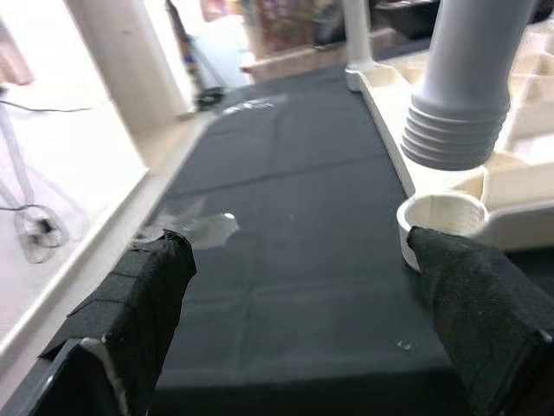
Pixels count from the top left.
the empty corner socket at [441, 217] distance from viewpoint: 26.1 centimetres
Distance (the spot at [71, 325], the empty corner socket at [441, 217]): 25.4 centimetres
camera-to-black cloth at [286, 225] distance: 34.4 centimetres
